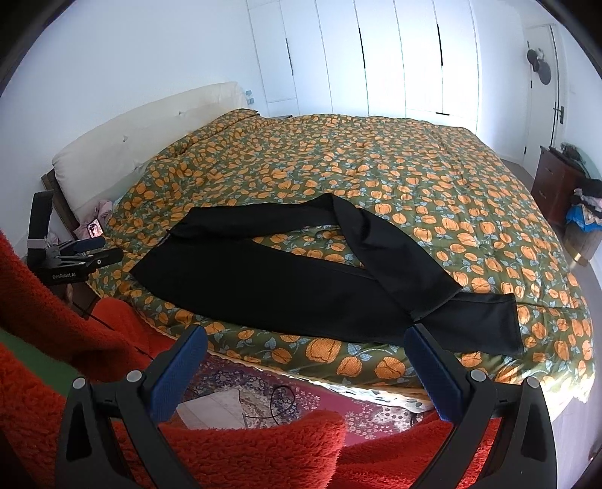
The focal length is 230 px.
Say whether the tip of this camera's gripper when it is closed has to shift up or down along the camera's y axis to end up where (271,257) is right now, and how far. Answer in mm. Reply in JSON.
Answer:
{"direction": "up", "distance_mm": 38}

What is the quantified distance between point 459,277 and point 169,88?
6.011ft

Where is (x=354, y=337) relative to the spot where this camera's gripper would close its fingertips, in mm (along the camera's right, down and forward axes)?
(71, 76, 182)

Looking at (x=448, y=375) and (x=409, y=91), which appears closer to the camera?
(x=448, y=375)

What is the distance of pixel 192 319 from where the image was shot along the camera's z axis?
42.4 centimetres

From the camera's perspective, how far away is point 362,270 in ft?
1.395

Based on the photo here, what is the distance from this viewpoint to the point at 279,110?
2241 millimetres

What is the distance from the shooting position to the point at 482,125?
1.579 metres

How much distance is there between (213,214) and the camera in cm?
67.6

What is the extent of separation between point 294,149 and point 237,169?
0.309 meters

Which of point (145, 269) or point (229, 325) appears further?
point (145, 269)

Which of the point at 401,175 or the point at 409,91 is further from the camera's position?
the point at 409,91

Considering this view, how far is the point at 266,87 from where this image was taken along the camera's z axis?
2.063m

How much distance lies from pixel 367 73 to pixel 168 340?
250.4 cm

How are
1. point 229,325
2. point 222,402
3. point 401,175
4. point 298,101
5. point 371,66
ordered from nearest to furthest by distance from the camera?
point 222,402 < point 229,325 < point 401,175 < point 371,66 < point 298,101

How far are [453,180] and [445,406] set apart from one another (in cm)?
82.0

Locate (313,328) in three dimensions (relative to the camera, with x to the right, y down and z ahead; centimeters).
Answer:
(1.4, 10.7, 33.9)

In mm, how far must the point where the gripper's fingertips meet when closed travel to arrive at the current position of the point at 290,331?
230

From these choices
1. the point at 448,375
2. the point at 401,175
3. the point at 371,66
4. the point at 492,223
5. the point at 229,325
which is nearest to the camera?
the point at 448,375

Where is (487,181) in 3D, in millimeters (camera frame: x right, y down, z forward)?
(674, -281, 620)

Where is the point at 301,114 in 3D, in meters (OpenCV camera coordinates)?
(-0.033, -1.594, 2.210)

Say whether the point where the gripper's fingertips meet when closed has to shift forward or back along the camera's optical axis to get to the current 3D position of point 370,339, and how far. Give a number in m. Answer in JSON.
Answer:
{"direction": "forward", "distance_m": 0.174}

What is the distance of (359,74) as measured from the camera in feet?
5.533

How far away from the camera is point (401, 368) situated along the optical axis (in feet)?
0.898

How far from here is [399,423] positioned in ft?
1.783

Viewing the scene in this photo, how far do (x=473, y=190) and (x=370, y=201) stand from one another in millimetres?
380

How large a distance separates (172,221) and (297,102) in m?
2.137
